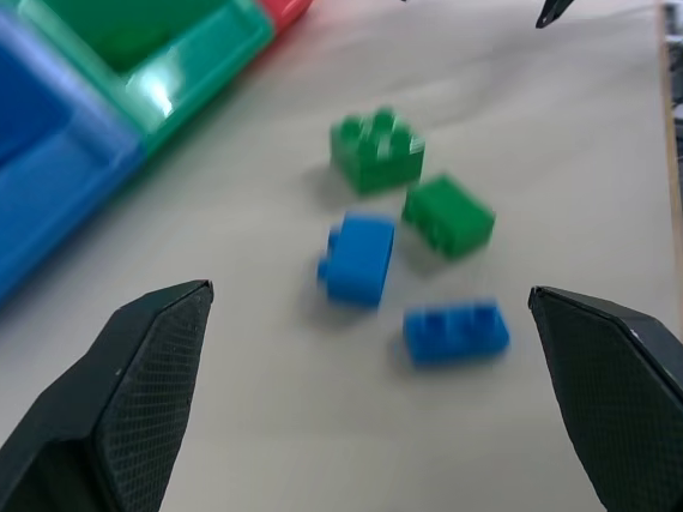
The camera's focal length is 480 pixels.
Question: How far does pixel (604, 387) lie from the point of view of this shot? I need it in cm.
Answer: 7.4 cm.

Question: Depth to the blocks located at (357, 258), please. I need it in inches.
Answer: 6.8 in.

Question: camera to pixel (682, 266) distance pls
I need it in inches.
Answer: 6.6 in.

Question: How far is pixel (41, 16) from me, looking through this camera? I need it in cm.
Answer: 18.1 cm.

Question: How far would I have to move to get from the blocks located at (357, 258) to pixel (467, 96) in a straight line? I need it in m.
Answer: 0.136 m.

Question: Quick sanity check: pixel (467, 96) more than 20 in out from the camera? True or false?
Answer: False.

